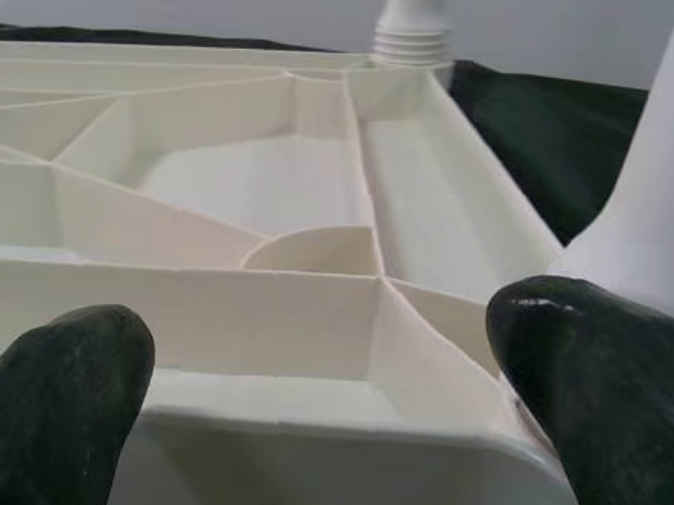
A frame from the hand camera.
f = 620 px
<question>Guess how far pixel (557, 125) is from the lens. [cm] Leave out the unit.</question>
<answer>37.7</answer>
<question>Camera-to-pixel (142, 429) range? [cm] Leave out the unit.</question>
<answer>10.6</answer>
<question>In this picture, how far from the camera is pixel (274, 254)? [cm] Leave out the unit.</question>
<answer>16.2</answer>
<question>From the camera's point of view, which is nearer: pixel (29, 336) or pixel (591, 260)?</question>
<answer>pixel (29, 336)</answer>
<question>Of pixel (496, 353) and pixel (428, 244), which has the smaller depth?</question>
<answer>pixel (496, 353)</answer>
<question>Give the 3D distance separating pixel (428, 244) and pixel (29, 336). [cm] Leave out the unit.</question>
<answer>18.1</answer>
